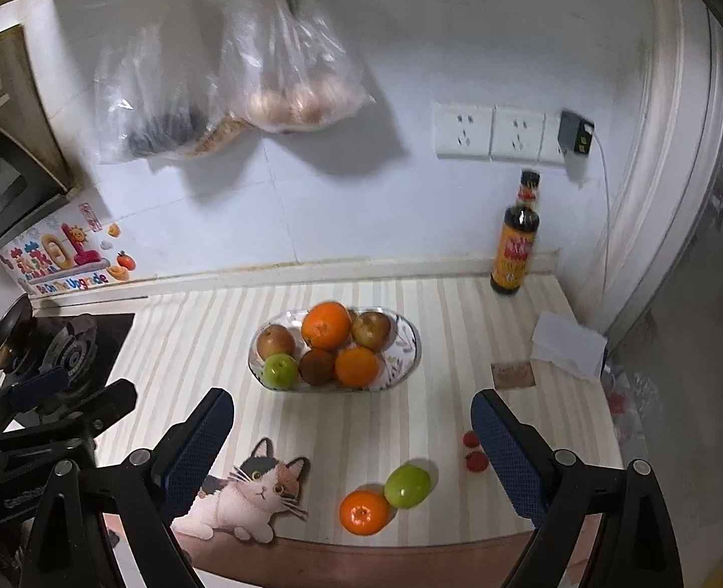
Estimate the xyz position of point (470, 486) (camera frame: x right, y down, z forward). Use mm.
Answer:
(149, 256, 343)

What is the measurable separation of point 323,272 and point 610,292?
0.568 m

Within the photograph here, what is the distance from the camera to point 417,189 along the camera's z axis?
489 millimetres

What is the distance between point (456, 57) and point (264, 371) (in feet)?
1.722

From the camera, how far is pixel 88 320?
56.3 centimetres

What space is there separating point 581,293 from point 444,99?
454mm

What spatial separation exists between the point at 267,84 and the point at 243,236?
1.112ft

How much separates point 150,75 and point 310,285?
1.592 feet

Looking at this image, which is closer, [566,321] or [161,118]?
[161,118]

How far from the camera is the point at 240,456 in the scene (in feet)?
1.305

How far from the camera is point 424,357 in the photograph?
49.3 centimetres

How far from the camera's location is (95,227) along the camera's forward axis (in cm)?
51.6

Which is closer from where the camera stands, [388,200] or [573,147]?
[573,147]

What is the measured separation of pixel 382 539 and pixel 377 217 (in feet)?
1.637

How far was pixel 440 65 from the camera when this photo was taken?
0.331 metres

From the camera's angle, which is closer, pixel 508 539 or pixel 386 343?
pixel 508 539

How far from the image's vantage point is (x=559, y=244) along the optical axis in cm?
54.9

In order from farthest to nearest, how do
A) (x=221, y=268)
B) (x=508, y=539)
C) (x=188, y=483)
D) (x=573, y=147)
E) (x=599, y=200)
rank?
(x=221, y=268)
(x=599, y=200)
(x=573, y=147)
(x=508, y=539)
(x=188, y=483)

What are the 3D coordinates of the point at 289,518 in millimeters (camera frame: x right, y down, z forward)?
(-96, 301, 333)

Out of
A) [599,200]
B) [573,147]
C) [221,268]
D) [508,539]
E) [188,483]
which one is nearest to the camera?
[188,483]

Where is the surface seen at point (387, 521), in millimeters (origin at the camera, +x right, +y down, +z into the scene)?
(36, 292, 324)

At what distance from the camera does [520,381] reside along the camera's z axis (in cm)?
44.0

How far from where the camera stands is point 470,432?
1.271 feet
